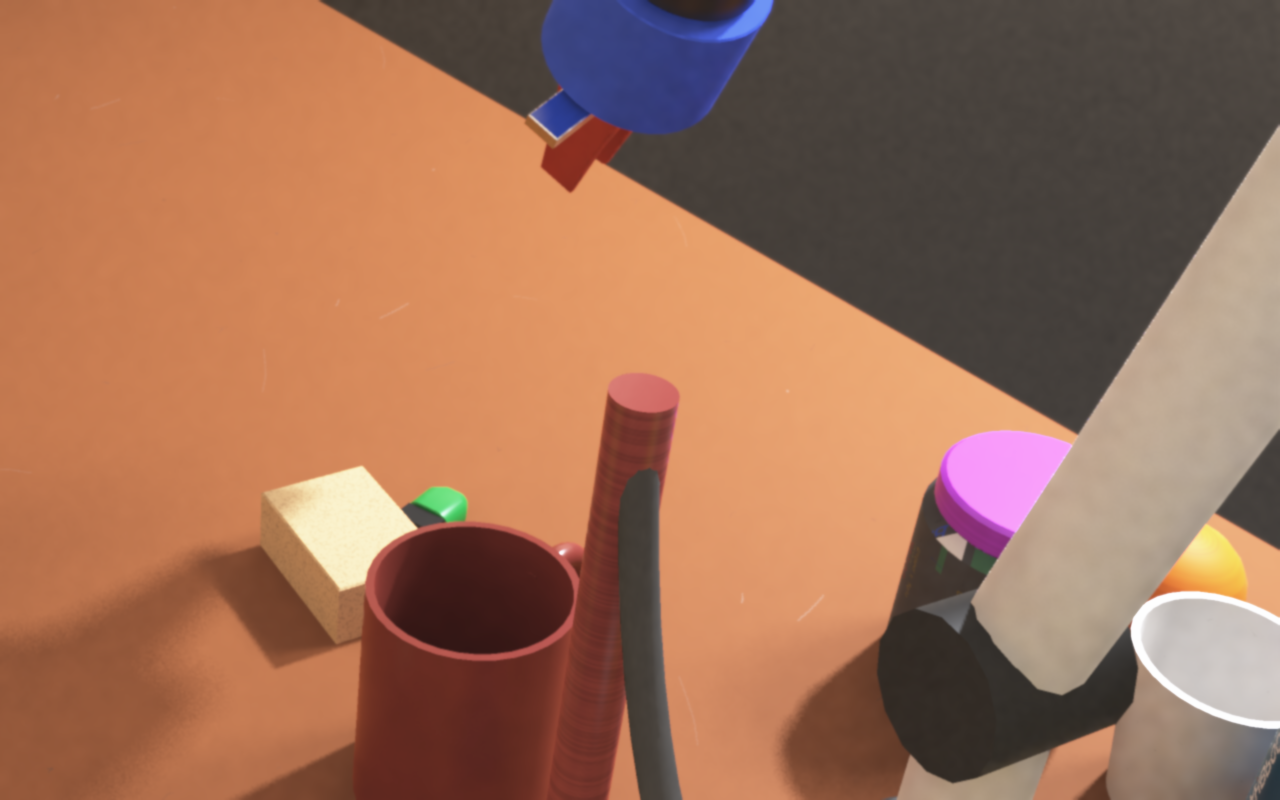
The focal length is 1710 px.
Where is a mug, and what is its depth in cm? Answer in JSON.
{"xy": [463, 699], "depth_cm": 56.8}
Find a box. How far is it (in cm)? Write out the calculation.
Pixel: (330, 542)
Edges: (288, 581), (392, 502)
Size in the image = sqrt((392 - 288)^2 + (581 - 502)^2) = 131 px
Physical size: about 5.4 cm
Depth = focal length * physical size / size in the image = 1710 * 5.4 / 131 = 70.5 cm
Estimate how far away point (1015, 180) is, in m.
3.366
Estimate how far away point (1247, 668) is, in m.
0.678
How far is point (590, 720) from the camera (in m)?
0.469
